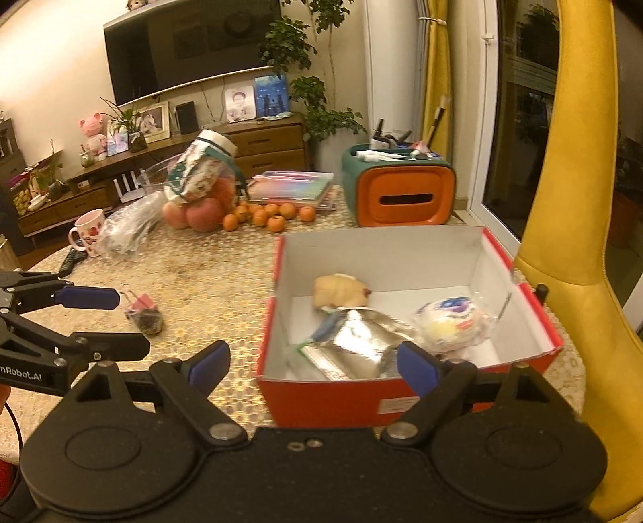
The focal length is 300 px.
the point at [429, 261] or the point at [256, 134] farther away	point at [256, 134]
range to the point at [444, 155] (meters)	1.43
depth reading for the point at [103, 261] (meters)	0.58
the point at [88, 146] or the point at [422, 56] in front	point at [422, 56]
